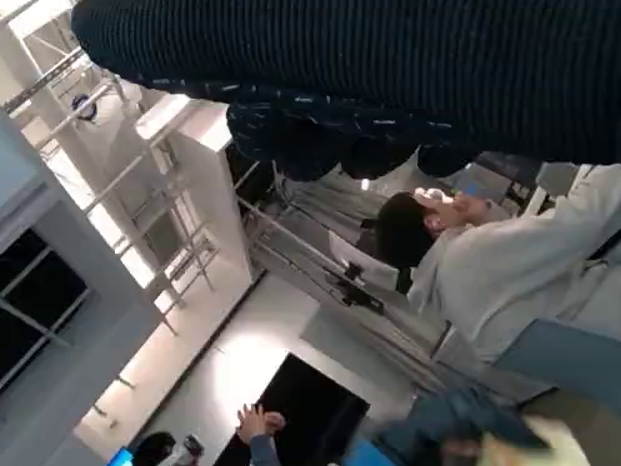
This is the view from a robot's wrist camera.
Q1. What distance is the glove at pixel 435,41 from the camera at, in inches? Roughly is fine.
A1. ~3 inches

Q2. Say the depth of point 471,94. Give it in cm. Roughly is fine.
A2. ~7 centimetres

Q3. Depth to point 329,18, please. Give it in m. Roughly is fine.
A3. ~0.07 metres

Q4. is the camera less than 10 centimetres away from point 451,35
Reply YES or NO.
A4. YES

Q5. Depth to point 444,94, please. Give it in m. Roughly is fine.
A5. ~0.07 metres

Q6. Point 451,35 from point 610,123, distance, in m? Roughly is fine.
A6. ~0.02 metres

